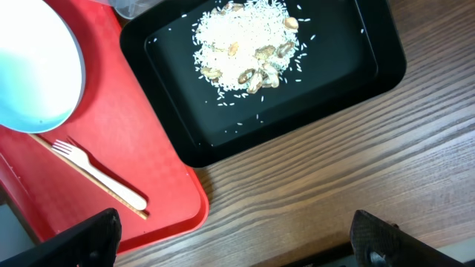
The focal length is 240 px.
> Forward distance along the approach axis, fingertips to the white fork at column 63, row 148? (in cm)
23.8 cm forward.
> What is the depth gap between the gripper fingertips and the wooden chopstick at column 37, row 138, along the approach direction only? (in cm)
Roughly 24.3 cm ahead of the tips.
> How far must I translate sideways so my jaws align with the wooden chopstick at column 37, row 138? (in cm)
It comes to 29.4 cm left.
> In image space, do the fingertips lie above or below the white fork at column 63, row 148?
In the photo, the fingertips are below the white fork at column 63, row 148.
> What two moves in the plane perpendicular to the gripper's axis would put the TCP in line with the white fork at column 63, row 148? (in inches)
The gripper should go 10.1 in left and 3.8 in down.
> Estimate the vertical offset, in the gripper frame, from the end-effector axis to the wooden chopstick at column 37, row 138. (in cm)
Go 8.2 cm down.
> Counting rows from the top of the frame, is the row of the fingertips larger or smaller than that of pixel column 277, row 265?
The row number is smaller for the fingertips.
